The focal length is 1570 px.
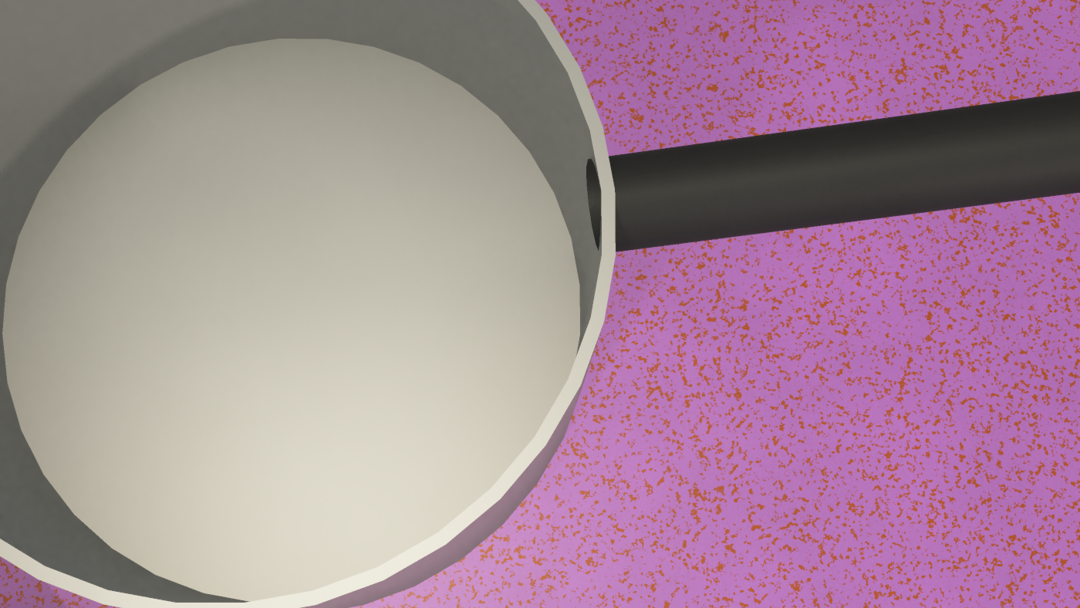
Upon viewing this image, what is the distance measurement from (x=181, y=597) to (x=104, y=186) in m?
0.14

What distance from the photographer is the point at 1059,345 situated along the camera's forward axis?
0.43 m

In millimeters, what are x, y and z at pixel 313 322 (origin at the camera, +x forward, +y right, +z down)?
(431, -62, 5)

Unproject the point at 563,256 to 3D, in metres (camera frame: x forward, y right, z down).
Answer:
(0.435, 0.007, -0.013)

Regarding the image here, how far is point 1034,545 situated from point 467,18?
0.674 feet

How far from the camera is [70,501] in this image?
1.381ft

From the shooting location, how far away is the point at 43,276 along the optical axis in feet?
1.42

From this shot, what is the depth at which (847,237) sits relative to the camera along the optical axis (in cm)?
44.0

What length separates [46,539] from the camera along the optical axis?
0.36 meters

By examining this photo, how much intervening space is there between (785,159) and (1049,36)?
15.5cm

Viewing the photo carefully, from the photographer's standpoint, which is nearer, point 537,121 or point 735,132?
point 537,121

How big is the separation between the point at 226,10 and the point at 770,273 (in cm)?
16.6

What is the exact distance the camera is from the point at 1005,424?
42.9cm

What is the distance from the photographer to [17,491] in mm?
385

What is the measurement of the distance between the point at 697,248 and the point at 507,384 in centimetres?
6.6

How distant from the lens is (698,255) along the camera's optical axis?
439 mm

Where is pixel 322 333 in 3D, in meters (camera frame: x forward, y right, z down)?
(0.431, -0.060, 0.008)

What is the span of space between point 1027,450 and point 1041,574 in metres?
0.03

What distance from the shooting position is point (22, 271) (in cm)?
43.4
